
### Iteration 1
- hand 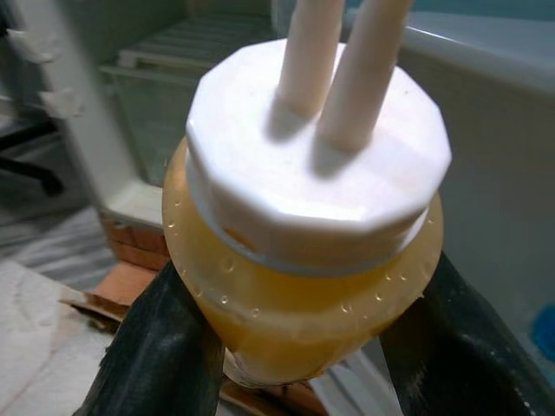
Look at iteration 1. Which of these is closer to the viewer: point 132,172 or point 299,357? Point 299,357.
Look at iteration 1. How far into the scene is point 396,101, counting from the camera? 62 millimetres.

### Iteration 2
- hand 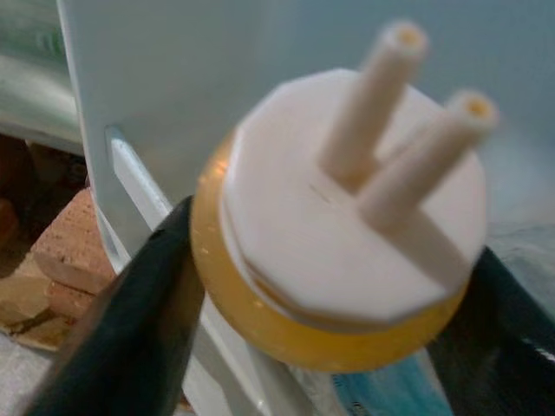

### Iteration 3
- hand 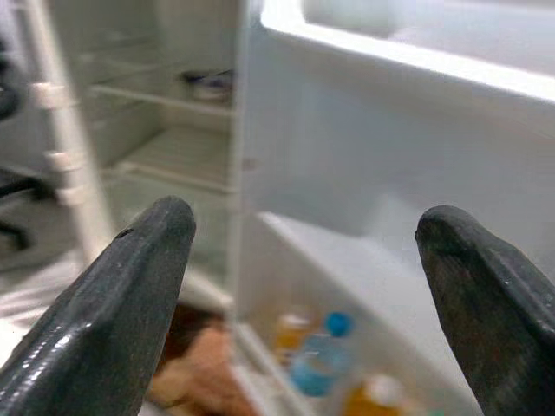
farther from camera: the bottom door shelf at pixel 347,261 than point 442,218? Yes.
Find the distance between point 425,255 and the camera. 96 millimetres.
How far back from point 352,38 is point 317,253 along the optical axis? 107 millimetres.
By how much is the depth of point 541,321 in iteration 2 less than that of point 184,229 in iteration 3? 29 millimetres.
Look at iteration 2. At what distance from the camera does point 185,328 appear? 71 millimetres.
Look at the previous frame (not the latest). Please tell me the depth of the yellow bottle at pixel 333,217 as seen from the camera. 59 millimetres.
